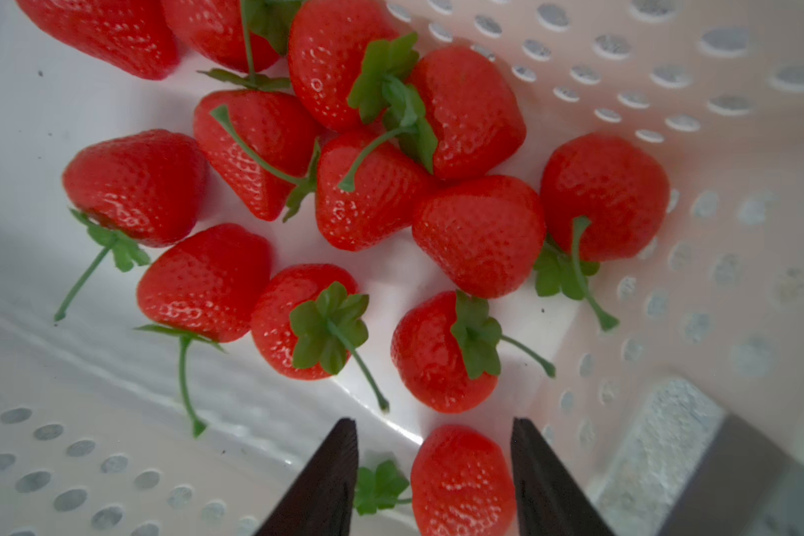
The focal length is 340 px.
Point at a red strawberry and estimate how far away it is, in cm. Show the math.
Position in the image: (273, 123)
Opposite edges: (220, 174), (301, 105)
Span in the image = √((301 − 220)² + (174 − 105)²) = 106 px
Actual span ≈ 3.4 cm
Depth = focal length × actual span / span in the image = 340 × 3.4 / 106 = 10.9 cm
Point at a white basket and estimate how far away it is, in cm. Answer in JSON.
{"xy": [755, 61], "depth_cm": 7.2}
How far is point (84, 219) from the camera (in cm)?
11.4
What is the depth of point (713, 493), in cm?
7.2
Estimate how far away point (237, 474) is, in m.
0.162
